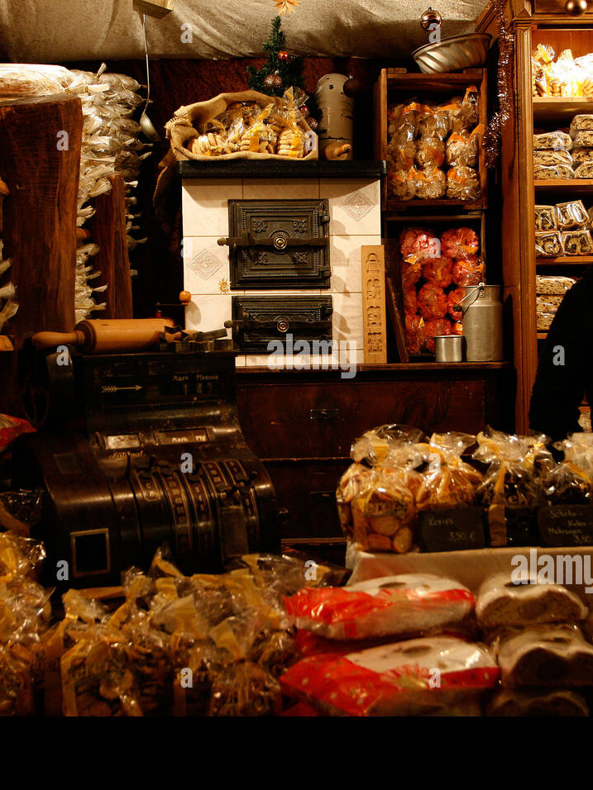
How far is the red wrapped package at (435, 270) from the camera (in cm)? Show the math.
Edges: (444, 256), (444, 288)
Real span ≈ 17.7 cm
Apparent span = 288 − 256 = 32 px
Focal length ≈ 710 px
Distance = focal length × real span ÷ apparent span = 710 × 17.7 ÷ 32 = 392.7 cm
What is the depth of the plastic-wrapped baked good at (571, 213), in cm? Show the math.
Edges: (555, 215), (588, 215)
Real span ≈ 16.5 cm
Apparent span = 588 − 555 = 33 px
Distance = focal length × real span ÷ apparent span = 710 × 16.5 ÷ 33 = 355.0 cm
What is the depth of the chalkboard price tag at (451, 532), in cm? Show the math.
Edges: (417, 532), (484, 526)
Real span ≈ 11.7 cm
Apparent span = √((484 − 417)² + (532 − 526)²) = 67 px
Distance = focal length × real span ÷ apparent span = 710 × 11.7 ÷ 67 = 124.0 cm
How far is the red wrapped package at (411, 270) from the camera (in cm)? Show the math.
Edges: (411, 254), (411, 289)
Real span ≈ 19.0 cm
Apparent span = 289 − 254 = 35 px
Distance = focal length × real span ÷ apparent span = 710 × 19.0 ÷ 35 = 385.4 cm
